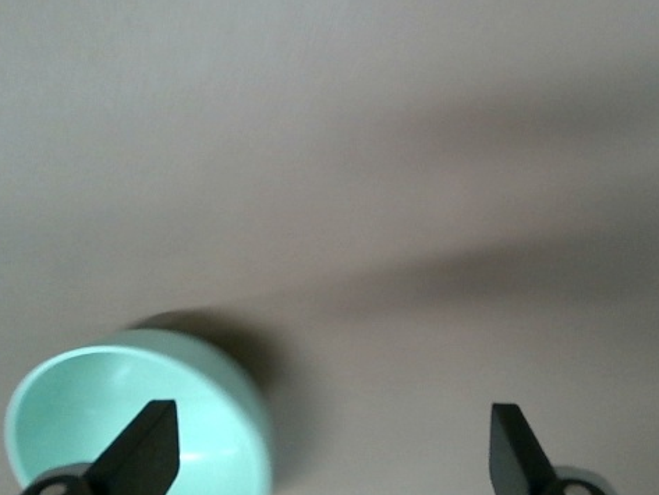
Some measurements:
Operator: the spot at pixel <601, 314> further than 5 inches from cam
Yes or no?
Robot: Yes
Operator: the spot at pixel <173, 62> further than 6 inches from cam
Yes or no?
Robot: Yes
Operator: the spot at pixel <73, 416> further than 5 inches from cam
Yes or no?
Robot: Yes
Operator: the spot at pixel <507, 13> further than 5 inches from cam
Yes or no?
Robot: Yes
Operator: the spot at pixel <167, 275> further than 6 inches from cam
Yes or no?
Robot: Yes
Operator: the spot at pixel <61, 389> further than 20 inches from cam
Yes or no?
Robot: No
